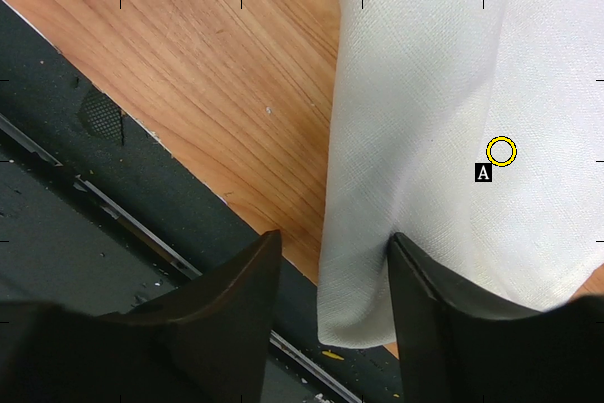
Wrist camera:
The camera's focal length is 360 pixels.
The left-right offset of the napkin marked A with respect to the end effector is 74 mm to the right.
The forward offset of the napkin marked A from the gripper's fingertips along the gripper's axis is 35 mm.
